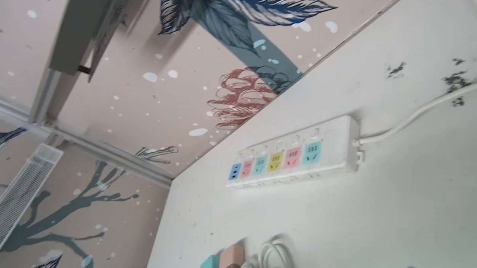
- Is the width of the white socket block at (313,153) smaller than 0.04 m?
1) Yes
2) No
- 2
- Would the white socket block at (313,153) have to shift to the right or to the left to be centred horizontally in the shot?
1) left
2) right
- 1
